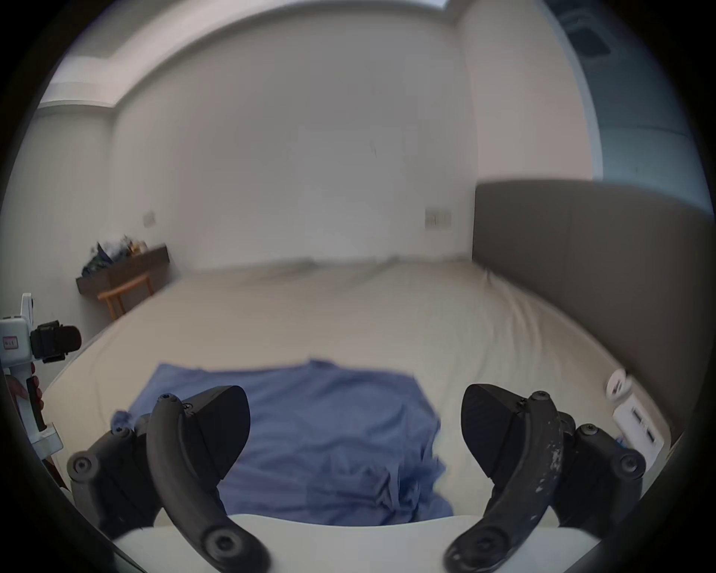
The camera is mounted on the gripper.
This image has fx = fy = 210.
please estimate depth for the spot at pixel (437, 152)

1.07 m.

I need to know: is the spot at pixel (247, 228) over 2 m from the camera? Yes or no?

No.

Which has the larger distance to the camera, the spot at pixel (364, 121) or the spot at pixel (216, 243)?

The spot at pixel (216, 243).

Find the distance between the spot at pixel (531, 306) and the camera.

0.65 m.

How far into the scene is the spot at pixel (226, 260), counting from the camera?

1.28 m.

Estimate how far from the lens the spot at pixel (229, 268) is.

1.29 m.

